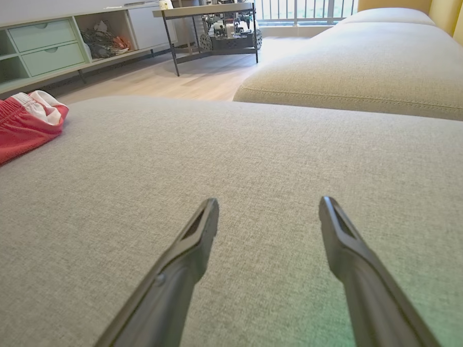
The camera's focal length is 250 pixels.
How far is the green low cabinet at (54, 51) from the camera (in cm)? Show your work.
Physical size ≈ 38.1 cm
Edges: (49, 18), (58, 76)
Size in pixels = √((58 - 49)² + (76 - 18)²) = 59 px
Distance = focal length × physical size / size in pixels = 250 × 38.1 / 59 = 161.4 cm
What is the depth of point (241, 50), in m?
2.382
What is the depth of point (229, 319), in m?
0.110
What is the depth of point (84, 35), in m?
2.035
